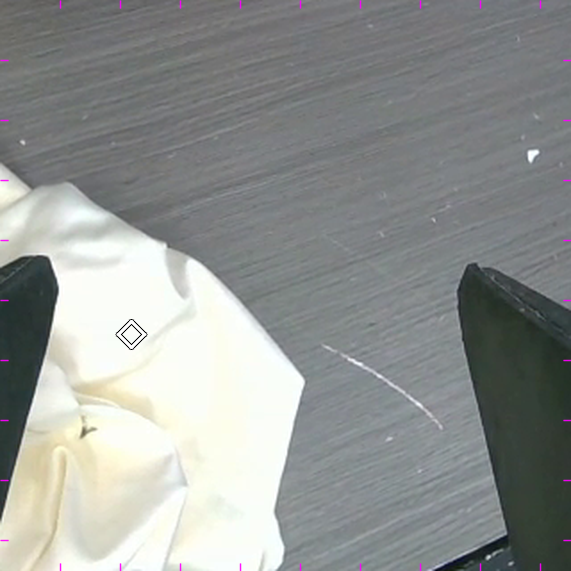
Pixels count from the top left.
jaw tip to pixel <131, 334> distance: 18 cm
